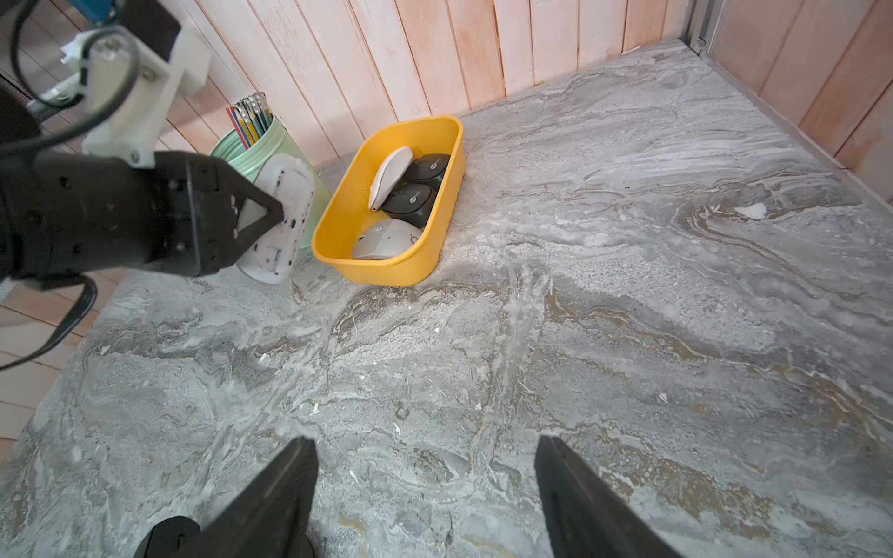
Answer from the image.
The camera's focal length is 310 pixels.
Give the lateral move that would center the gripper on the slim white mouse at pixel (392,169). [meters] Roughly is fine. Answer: left 0.06 meters
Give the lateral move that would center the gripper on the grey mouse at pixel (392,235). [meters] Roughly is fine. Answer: left 0.05 meters
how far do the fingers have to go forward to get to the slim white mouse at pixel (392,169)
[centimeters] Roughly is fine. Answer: 40 centimeters
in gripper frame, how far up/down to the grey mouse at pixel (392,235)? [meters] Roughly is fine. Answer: down 0.04 meters
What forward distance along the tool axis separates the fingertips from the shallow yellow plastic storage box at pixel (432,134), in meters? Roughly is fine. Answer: 0.43 meters
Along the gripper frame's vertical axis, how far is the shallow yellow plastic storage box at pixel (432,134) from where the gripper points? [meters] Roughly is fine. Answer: up 0.06 meters
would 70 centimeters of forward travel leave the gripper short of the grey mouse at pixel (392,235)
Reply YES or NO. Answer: NO
